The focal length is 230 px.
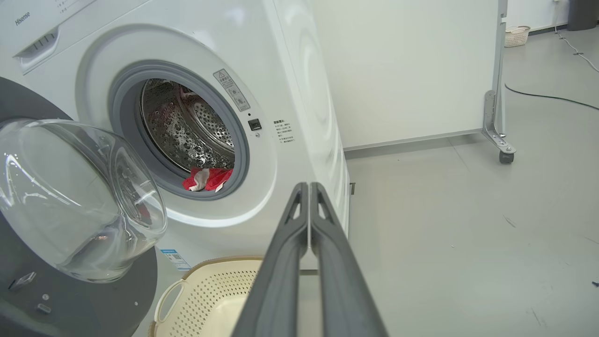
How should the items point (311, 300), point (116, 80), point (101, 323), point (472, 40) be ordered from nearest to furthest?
point (101, 323) < point (116, 80) < point (311, 300) < point (472, 40)

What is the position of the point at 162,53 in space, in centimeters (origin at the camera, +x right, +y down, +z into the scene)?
(-24.7, -23.8, 40.9)

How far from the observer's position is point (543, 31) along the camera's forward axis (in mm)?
2091

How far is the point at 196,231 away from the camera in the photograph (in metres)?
0.65

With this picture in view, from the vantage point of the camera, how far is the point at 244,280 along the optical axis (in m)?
0.65

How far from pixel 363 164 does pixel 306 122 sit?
28.82 inches

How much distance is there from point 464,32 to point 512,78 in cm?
108.2

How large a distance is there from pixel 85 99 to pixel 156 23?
27.9cm

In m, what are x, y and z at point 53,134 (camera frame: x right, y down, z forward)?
(-0.365, -0.075, 0.326)

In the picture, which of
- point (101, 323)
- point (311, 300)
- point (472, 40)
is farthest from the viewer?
point (472, 40)

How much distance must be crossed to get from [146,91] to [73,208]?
15.53 inches

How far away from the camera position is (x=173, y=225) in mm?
646

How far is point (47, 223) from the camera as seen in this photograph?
0.875 ft

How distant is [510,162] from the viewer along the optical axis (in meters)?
0.81

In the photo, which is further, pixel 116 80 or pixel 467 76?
pixel 467 76

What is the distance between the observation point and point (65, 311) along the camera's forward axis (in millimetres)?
251

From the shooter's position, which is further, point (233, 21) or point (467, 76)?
point (467, 76)

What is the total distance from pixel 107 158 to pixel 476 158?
116.0cm

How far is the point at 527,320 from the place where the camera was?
17.15 inches

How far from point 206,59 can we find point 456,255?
2.416 ft

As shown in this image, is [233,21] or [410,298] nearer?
[233,21]

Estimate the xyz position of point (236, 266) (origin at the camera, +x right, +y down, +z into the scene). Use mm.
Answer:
(-174, 225, 637)

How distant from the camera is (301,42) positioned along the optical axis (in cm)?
47.6
